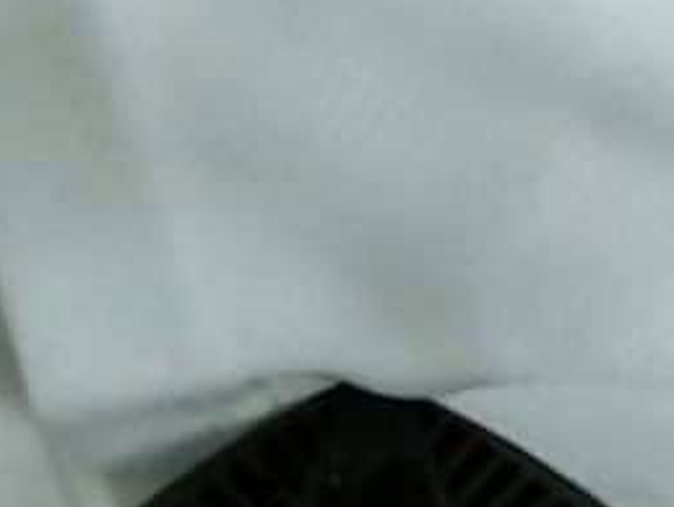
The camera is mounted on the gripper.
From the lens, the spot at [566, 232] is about 12.2 cm away.
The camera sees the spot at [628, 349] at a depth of 12.7 cm.
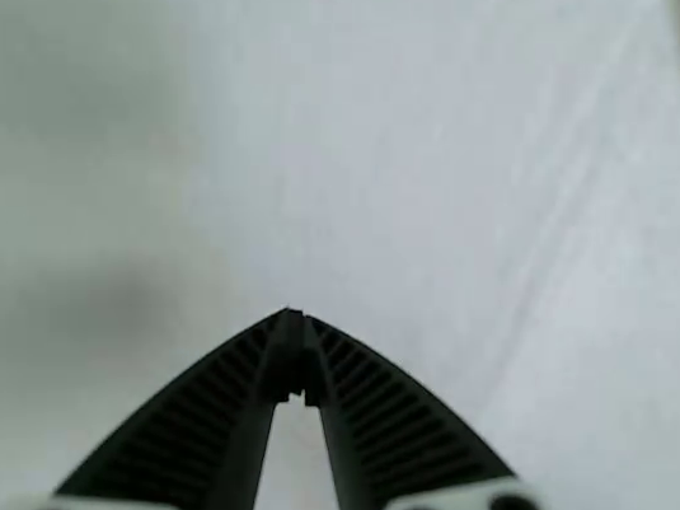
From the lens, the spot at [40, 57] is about 15.5 cm away.
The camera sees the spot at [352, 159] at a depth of 16.4 cm.
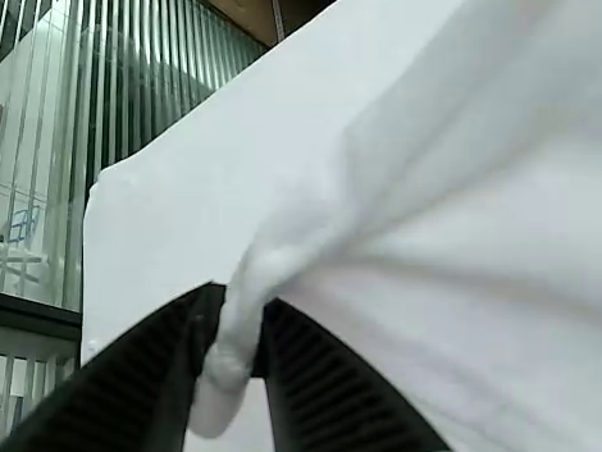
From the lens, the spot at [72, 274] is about 76.0 cm away.
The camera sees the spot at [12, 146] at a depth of 81.1 cm.
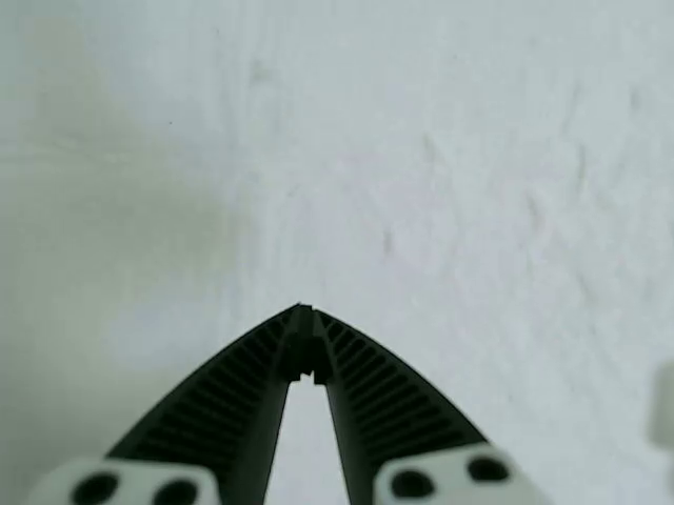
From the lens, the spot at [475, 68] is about 18.0 cm away.
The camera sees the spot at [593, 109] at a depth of 17.7 cm.
